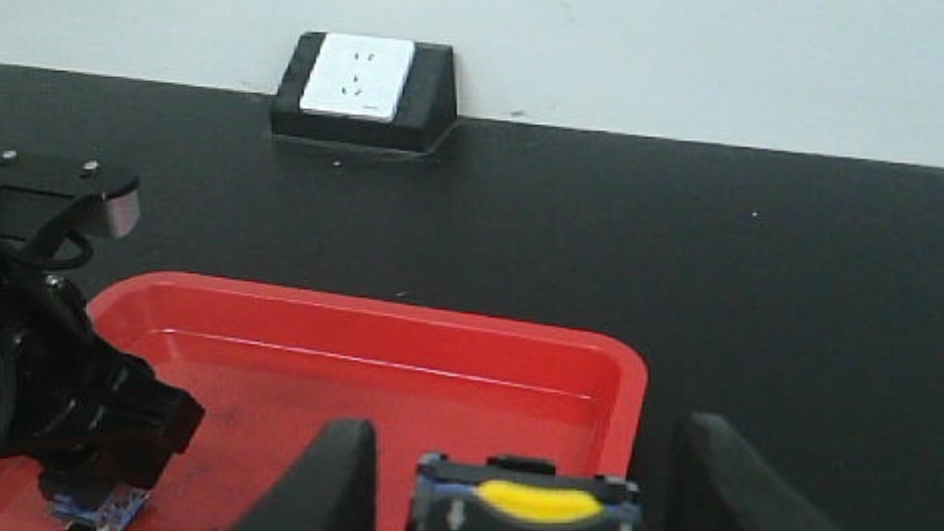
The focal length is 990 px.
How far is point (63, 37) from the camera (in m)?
1.010
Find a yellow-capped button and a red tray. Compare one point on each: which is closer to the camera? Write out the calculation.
Yellow-capped button: pixel (548, 505), depth ≈ 10.5 cm
Red tray: pixel (274, 361), depth ≈ 59.8 cm
Comparison: 10.5 < 59.8
Answer: yellow-capped button
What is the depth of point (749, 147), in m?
0.880
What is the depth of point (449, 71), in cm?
90.3
